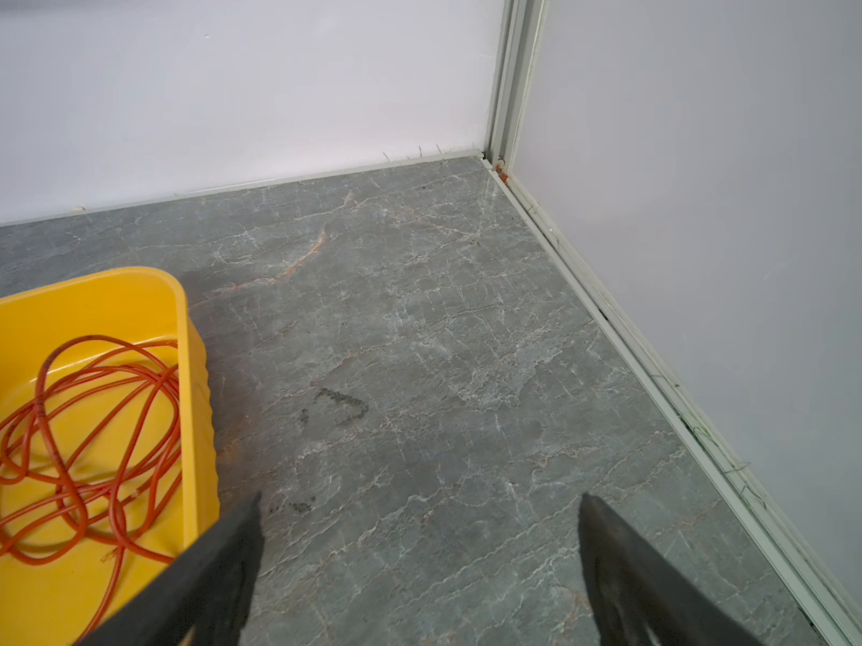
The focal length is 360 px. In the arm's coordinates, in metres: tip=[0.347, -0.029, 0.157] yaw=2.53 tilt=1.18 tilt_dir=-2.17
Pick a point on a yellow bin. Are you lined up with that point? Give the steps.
Yellow bin: at (131, 308)
Going straight down, the gripper lands at: (418, 586)
Error right in the image ≈ -0.216 m
Error up in the image ≈ 0.157 m
Image right, in the arm's axes = (cos(yaw), sin(yaw)) = (cos(2.53), sin(2.53)) = (-0.819, 0.574)
Image up, in the arm's axes = (-sin(yaw), cos(yaw)) = (-0.574, -0.819)
Move = error right × image right + error up × image up = -0.216 × (-0.819, 0.574) + 0.157 × (-0.574, -0.819) = (0.087, -0.253) m
Target = tip + move = (0.347, -0.029) + (0.087, -0.253) = (0.434, -0.282) m
Length of the move = √(0.087² + (-0.253)²) = 0.268 m
Lined up (within 0.02 m)? 0.268 ≥ 0.02, so no
